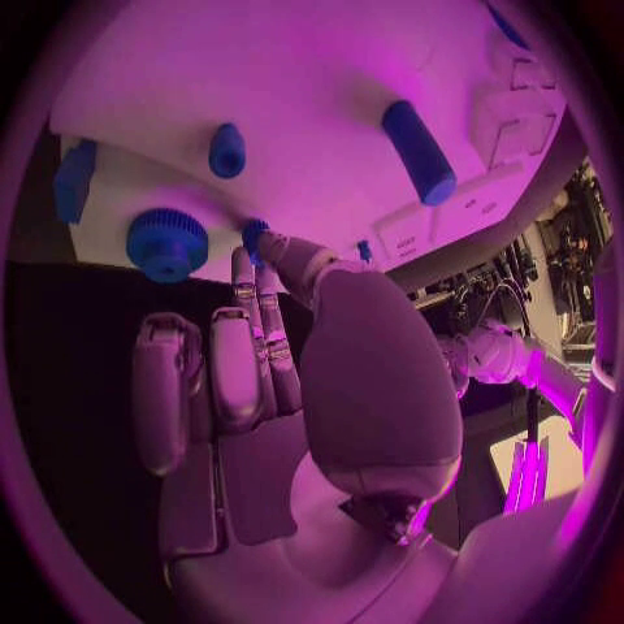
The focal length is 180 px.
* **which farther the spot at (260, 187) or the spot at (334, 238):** The spot at (334, 238).
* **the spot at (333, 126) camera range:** 0.059m.
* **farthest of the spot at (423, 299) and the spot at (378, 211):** The spot at (423, 299).
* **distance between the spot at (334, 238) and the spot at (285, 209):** 0.069m.
